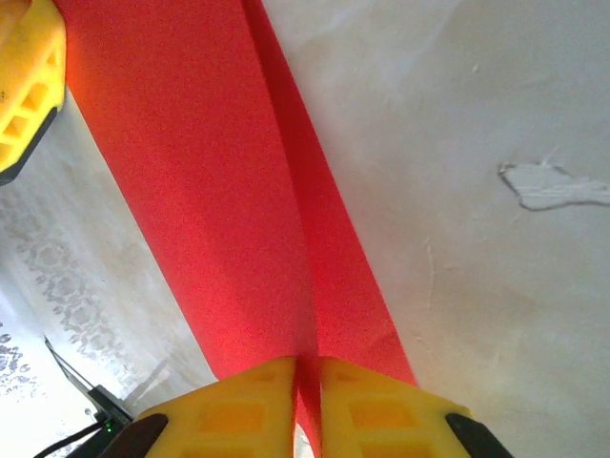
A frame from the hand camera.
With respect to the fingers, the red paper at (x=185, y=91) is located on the left.
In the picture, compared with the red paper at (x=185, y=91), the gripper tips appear lower.
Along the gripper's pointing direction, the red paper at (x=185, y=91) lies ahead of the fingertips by 0.03 m.
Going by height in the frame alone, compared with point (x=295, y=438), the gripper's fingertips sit higher.
